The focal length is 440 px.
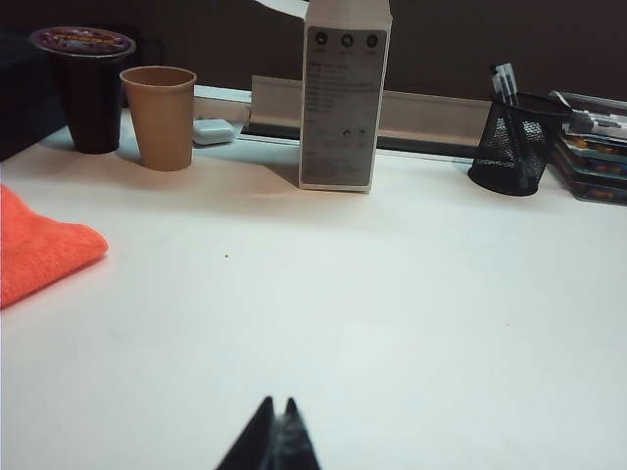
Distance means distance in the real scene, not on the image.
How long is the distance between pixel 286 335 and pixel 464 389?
11.9 cm

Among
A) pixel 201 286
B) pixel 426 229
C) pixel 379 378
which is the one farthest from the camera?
pixel 426 229

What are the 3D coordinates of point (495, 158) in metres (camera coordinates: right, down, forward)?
(0.203, -0.092, 0.522)

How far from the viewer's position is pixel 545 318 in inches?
13.47

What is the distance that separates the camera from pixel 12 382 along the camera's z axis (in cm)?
24.9

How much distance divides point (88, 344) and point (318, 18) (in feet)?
1.034

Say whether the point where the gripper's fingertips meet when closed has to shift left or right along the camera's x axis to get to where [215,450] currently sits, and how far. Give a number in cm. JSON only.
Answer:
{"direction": "left", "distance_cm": 4.5}

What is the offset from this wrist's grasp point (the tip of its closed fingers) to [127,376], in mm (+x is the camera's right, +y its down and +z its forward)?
(-104, 44, 166)

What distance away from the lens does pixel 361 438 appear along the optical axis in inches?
9.59

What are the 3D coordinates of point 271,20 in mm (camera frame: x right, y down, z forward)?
(-71, -309, 637)

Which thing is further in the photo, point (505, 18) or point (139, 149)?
point (505, 18)

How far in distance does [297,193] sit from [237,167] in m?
0.085

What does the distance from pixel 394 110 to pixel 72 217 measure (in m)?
0.462

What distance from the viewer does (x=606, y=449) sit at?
0.251m

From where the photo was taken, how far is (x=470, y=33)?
2.079ft

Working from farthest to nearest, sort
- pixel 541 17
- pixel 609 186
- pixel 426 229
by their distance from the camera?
1. pixel 541 17
2. pixel 609 186
3. pixel 426 229

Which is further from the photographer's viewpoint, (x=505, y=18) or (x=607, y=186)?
(x=505, y=18)

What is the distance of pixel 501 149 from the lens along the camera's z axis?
0.515m

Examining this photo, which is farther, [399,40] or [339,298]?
[399,40]

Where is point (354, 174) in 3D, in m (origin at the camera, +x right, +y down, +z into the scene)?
(0.035, -0.066, 0.476)

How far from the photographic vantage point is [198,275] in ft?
1.125

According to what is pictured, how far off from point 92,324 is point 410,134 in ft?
1.716

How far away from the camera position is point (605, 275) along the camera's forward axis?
399 mm

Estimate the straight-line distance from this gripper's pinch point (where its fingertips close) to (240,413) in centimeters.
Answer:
16.9

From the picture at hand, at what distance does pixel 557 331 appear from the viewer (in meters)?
0.332

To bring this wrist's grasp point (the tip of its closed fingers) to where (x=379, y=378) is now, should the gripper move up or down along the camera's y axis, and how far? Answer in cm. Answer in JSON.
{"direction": "down", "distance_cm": 5.1}

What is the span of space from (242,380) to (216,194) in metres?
0.233
